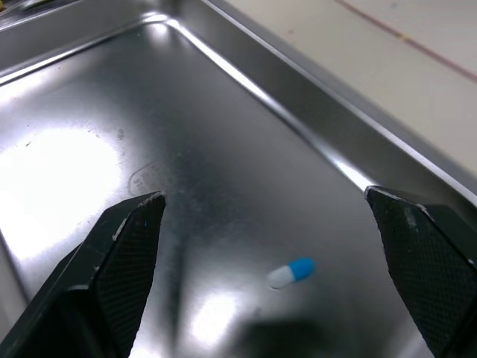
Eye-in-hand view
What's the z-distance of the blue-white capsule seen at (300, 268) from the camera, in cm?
Close to 12 cm.

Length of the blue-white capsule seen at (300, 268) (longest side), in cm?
I make the blue-white capsule seen at (300, 268) about 2 cm.

